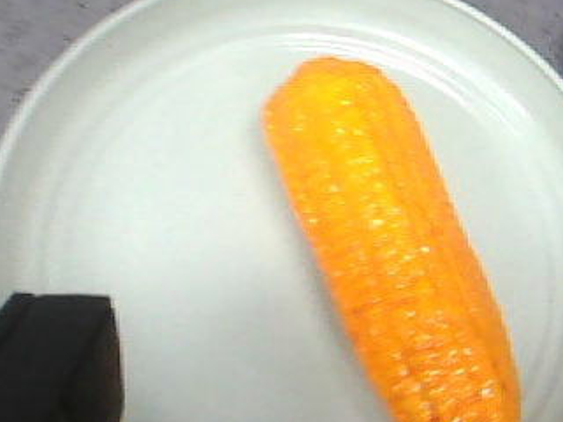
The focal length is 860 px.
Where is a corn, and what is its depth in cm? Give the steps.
Pixel: (393, 287)
Endpoints: (332, 307), (473, 245)
Apparent span = √((473 - 332)² + (307 - 245)²) = 154 px
Real span ≈ 4.5 cm
Depth = focal length · real span / apparent span = 860 · 4.5 / 154 = 25.1 cm
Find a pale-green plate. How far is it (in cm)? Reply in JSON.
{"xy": [157, 180], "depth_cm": 28.0}
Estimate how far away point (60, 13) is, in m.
0.30
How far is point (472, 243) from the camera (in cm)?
29.1
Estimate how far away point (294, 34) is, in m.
0.31
